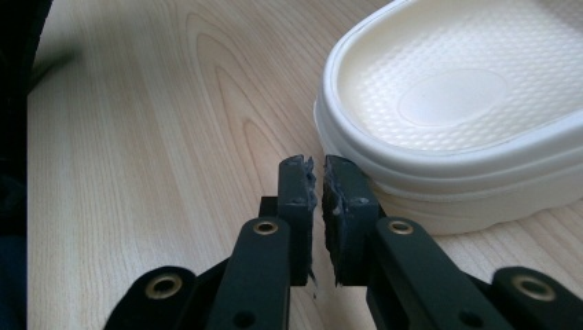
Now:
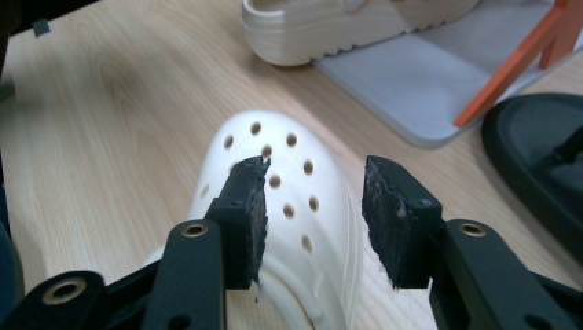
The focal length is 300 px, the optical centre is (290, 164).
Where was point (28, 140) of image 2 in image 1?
[74, 185]
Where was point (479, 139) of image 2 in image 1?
out of view
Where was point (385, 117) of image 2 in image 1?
out of view
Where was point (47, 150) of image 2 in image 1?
[107, 216]
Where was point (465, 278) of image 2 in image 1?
on the gripper
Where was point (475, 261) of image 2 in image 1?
on the gripper
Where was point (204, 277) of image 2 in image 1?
on the gripper
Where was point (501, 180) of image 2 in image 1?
out of view
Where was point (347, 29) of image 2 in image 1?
out of view
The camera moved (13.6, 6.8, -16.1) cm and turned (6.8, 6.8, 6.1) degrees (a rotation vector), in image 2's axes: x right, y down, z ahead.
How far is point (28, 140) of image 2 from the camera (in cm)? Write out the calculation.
In image 1: (74, 185)
Lens distortion: small
Without the rotation = (74, 185) rotated by (-6.8, -6.8, -6.1) degrees = (15, 253)
Shift in y = 253 − 140 = 113 px
Pixels from centre = 253 − 164 = 89 px
Depth = (focal length × move down − pixels from centre × move ahead) ÷ shift = (300 × 6.8 − 89 × (-16.1)) ÷ 113 = (2040 − (-1432.9)) ÷ 113 = 3472.9 ÷ 113 = 30.7 cm
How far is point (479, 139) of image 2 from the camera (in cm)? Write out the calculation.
In image 1: out of view, so can't triangulate
Depth by eye ≈ 24.1 cm
